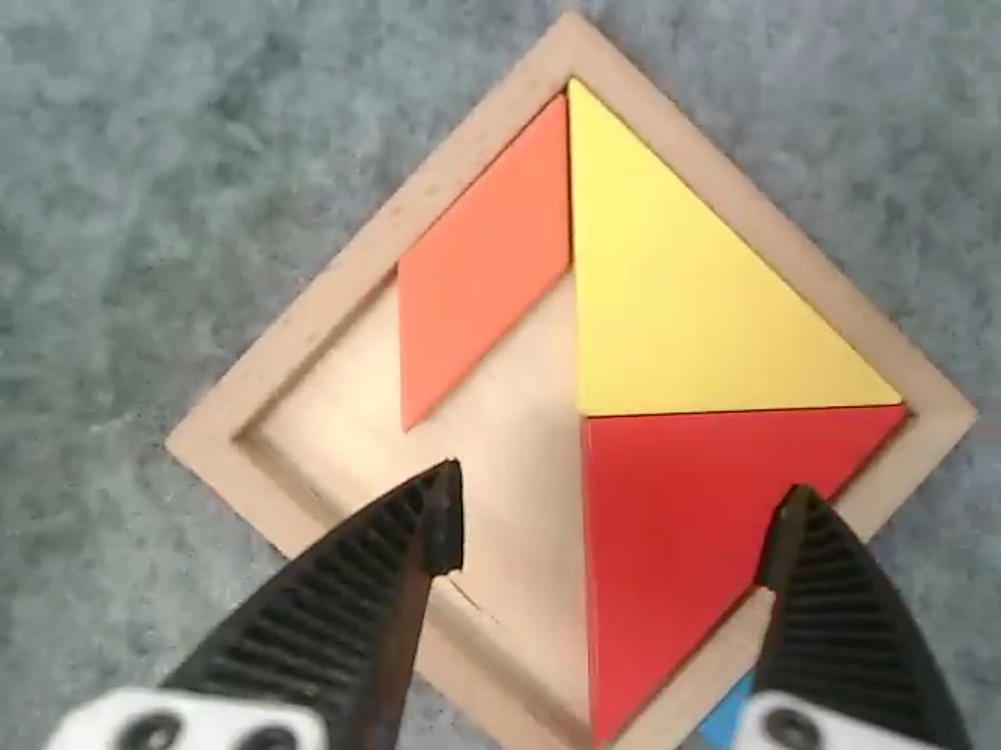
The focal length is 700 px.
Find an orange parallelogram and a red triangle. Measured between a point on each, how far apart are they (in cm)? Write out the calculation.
Orange parallelogram: pixel (477, 266), depth ≈ 14.9 cm
Red triangle: pixel (688, 500), depth ≈ 15.0 cm
Difference across the image ≈ 6.7 cm
Depth difference = 15.0 - 14.9 = 0.1 cm
Total distance = √(difference across the image² + depth difference²) = √(6.7² + 0.1²) = 6.7 cm
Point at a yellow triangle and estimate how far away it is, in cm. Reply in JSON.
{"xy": [688, 297], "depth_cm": 15.0}
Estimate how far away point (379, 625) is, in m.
0.089
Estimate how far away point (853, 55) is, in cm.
16.3
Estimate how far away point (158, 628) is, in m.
0.154
